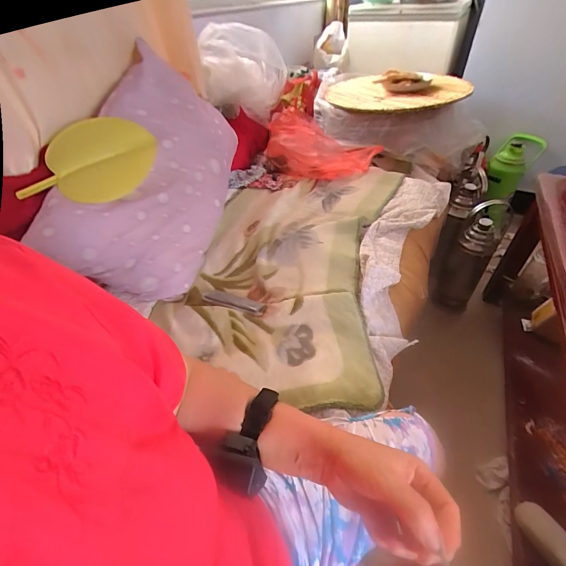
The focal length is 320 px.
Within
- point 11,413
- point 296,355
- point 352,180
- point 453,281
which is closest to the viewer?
point 11,413

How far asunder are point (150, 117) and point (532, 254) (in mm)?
1205

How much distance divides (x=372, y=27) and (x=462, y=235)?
1.29 meters

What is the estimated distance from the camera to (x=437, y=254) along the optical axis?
1.25 m

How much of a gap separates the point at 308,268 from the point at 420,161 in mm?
720

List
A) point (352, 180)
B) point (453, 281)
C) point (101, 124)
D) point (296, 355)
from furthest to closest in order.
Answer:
point (453, 281) → point (352, 180) → point (101, 124) → point (296, 355)

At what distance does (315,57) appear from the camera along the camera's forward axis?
1753 mm

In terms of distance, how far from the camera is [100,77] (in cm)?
86.4

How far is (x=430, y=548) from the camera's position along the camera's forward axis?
25.1 centimetres

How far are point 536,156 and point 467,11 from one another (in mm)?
840

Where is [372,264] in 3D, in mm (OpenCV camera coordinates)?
(201, -42, 730)

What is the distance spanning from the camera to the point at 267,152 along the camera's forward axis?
1.15 meters

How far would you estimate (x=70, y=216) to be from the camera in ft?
2.19

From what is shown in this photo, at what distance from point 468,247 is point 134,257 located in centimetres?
100.2

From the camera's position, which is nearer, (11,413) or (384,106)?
(11,413)

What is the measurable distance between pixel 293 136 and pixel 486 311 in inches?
39.05

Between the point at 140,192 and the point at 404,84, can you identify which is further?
the point at 404,84

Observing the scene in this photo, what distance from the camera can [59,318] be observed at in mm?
194

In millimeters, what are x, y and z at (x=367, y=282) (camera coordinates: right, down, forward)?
(185, 0, 713)

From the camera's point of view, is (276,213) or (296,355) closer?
(296,355)

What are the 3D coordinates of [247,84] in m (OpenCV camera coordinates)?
(-0.118, -0.664, 1.088)

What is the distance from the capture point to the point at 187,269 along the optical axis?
776mm

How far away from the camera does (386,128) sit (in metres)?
1.17
